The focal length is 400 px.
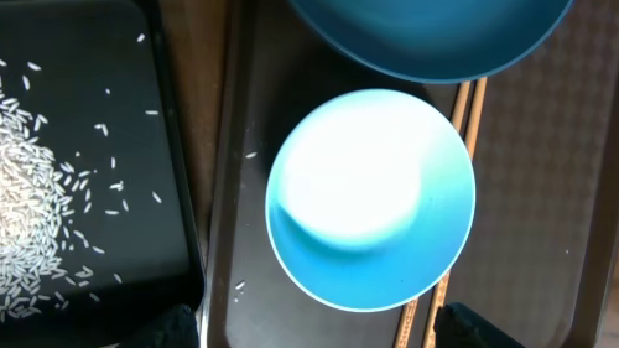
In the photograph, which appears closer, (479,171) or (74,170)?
(74,170)

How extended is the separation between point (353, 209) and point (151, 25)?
15.9 cm

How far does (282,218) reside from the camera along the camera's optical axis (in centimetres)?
24.2

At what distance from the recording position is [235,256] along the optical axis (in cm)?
24.6

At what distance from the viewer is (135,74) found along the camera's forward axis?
222 millimetres

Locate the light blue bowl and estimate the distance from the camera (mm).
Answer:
[372, 201], 260 mm

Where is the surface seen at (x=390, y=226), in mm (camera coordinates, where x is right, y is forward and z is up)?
(54, 265, -34)

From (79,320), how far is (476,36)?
28.7 centimetres

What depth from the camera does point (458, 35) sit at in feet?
0.82

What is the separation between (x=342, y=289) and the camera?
9.00 inches

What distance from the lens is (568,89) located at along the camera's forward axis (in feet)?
0.96

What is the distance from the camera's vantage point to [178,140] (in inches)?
9.06

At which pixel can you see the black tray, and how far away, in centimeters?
[150, 268], 23.3 centimeters

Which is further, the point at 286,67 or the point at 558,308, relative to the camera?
the point at 558,308

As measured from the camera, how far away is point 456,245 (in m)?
0.23

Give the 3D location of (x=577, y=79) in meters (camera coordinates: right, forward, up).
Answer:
(0.198, 0.293, 0.069)

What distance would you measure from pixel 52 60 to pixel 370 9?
0.18m

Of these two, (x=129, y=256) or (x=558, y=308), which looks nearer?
(x=129, y=256)

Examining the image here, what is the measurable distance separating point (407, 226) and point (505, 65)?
0.367 ft
